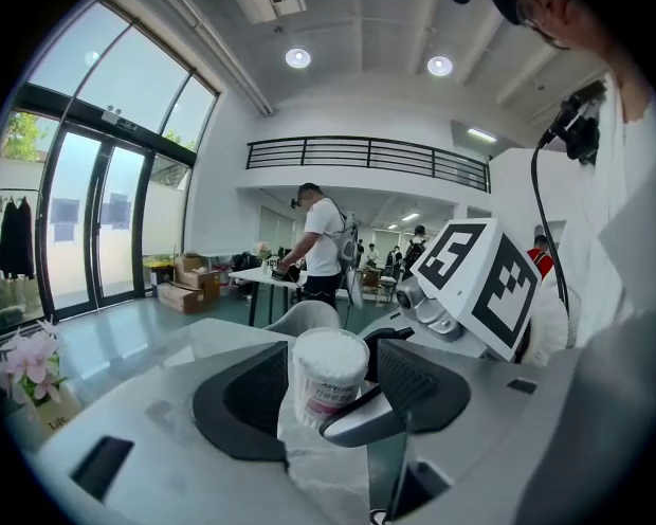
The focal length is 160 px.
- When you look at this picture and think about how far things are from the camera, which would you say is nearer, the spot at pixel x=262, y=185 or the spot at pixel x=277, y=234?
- The spot at pixel x=262, y=185.
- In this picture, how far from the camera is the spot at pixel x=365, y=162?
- 3.11 metres.
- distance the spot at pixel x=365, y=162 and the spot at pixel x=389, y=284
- 2.75 metres.
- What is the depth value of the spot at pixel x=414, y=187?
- 2.89 metres.
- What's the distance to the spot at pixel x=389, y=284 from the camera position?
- 3.41 metres.
